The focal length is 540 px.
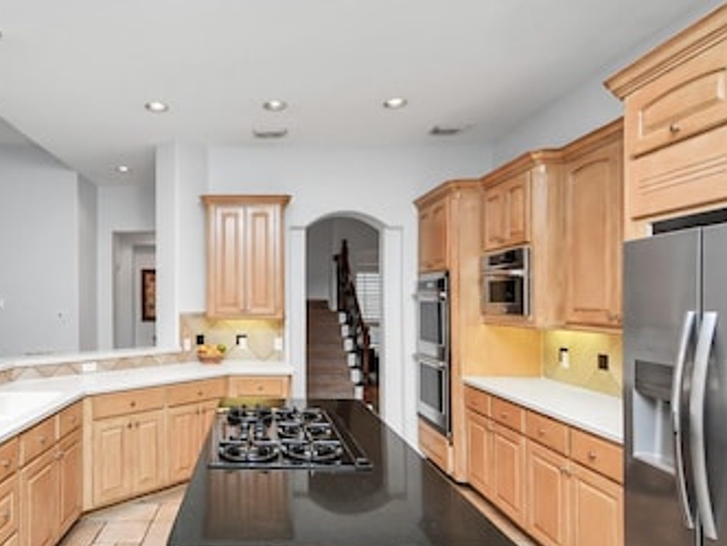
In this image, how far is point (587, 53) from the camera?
359cm

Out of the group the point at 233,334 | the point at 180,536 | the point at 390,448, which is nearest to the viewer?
the point at 180,536

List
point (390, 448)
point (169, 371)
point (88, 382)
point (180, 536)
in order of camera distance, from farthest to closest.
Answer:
1. point (169, 371)
2. point (88, 382)
3. point (390, 448)
4. point (180, 536)

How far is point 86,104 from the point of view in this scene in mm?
3577

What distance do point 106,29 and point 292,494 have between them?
244cm

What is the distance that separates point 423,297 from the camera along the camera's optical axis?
4.93 metres

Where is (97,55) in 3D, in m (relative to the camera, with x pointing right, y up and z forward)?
(-1.52, 1.24, 2.86)

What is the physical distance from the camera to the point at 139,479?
140 inches

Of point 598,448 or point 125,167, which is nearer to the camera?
point 598,448

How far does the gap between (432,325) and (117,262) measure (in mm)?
4325

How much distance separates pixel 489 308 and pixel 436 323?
1.68 ft

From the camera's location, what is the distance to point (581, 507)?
299 centimetres

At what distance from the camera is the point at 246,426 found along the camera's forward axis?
7.22ft

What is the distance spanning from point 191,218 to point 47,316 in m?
2.47

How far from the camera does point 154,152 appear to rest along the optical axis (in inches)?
195

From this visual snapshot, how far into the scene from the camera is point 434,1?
8.99 ft

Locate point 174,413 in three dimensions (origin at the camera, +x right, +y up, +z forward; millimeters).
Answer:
(-1425, -1052, 3824)

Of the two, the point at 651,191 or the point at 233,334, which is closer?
the point at 651,191

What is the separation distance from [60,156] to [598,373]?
486 cm

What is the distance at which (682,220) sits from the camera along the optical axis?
237cm

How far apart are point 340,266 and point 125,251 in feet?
11.3

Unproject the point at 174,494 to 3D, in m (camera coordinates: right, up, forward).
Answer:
(-1.43, -1.67, 3.83)

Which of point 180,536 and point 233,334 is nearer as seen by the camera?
point 180,536
